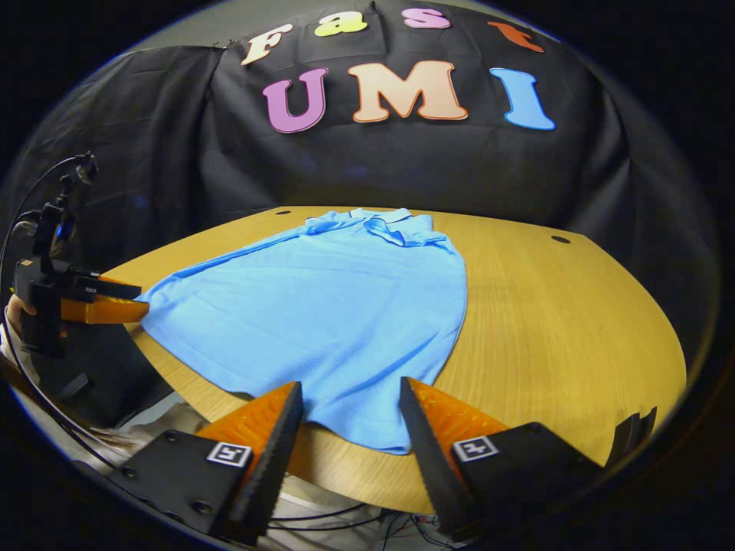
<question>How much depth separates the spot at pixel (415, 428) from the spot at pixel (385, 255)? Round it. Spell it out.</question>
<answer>Twenty-nine centimetres</answer>
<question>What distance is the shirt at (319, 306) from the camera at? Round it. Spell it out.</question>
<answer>Twenty-six centimetres</answer>
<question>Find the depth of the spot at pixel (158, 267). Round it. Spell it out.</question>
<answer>Forty centimetres</answer>
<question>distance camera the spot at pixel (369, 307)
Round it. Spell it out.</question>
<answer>Twenty-six centimetres</answer>
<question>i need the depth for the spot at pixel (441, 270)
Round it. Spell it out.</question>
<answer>Thirty-four centimetres</answer>
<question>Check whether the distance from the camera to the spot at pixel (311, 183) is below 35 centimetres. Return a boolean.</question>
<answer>False</answer>
